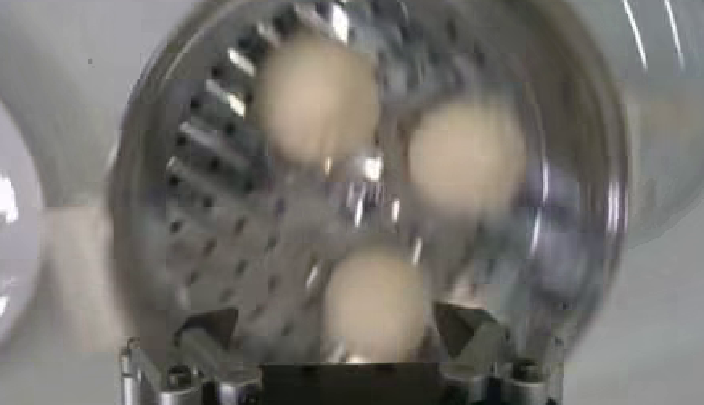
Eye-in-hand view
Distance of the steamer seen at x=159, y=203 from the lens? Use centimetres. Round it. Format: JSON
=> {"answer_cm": 31}
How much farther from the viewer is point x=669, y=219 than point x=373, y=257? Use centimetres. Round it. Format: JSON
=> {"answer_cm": 29}
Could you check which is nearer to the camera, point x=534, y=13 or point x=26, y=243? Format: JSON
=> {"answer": "point x=534, y=13"}
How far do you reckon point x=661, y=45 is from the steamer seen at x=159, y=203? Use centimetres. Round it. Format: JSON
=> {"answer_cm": 53}
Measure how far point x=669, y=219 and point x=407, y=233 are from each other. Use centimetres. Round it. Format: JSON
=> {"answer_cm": 42}
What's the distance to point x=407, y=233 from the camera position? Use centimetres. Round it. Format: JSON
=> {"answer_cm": 36}
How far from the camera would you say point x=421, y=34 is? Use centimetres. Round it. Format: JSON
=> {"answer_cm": 34}
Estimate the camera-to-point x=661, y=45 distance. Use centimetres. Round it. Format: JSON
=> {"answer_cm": 57}
